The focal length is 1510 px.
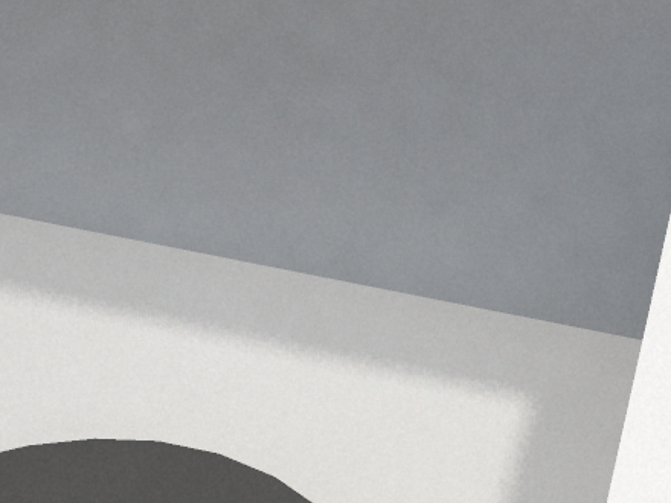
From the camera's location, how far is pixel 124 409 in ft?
1.503

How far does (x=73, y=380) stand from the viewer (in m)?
0.466

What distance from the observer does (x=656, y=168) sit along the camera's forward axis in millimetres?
363

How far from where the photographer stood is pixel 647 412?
0.257 metres

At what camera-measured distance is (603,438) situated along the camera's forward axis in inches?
17.01

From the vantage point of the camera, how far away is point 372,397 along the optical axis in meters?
0.449

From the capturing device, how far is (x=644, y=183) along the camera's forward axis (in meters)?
0.371
